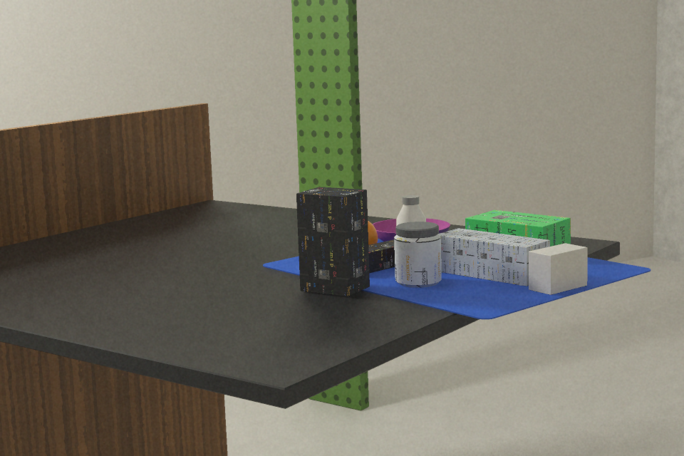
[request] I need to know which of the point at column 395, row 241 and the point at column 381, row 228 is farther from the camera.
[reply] the point at column 381, row 228
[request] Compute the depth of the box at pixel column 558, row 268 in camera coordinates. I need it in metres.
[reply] 1.9 m
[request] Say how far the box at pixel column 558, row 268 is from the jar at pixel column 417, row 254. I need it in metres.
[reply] 0.2 m
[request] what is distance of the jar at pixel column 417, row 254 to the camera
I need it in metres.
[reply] 1.9 m
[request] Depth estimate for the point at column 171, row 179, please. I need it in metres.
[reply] 2.8 m
